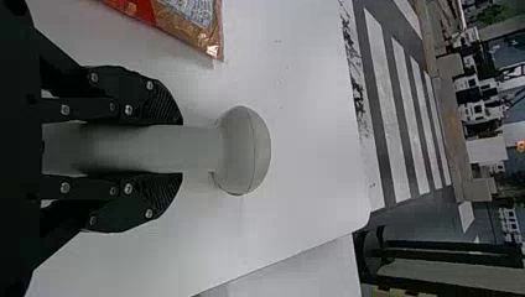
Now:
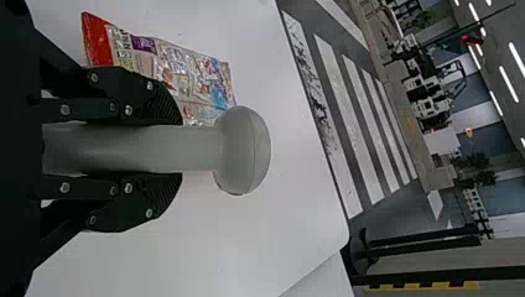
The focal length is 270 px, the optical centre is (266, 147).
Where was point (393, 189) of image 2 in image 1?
[422, 192]
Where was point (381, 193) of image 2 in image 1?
[409, 193]
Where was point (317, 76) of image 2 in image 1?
[359, 53]
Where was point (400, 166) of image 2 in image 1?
[434, 169]
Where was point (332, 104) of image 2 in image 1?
[370, 87]
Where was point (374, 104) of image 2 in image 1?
[417, 97]
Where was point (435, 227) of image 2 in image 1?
[461, 239]
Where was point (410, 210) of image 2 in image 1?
[436, 217]
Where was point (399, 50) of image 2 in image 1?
[457, 43]
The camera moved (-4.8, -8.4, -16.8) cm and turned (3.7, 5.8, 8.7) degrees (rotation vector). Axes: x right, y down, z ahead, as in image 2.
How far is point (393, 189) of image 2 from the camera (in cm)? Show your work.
Match in image 1: (422, 192)
Lens distortion: small
With the camera's turn undone = (422, 192) rotated by (-3.7, -5.8, -8.7) degrees = (395, 186)
Shift in y = 186 - 189 = -3 px, too small to triangulate
Depth by eye ~ 390.5 cm
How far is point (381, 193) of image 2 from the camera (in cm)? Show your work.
Match in image 1: (409, 193)
Lens distortion: small
With the camera's turn undone = (409, 193) rotated by (-3.7, -5.8, -8.7) degrees = (383, 189)
Shift in y = 189 - 193 = -4 px, too small to triangulate
Depth by eye ~ 343.4 cm
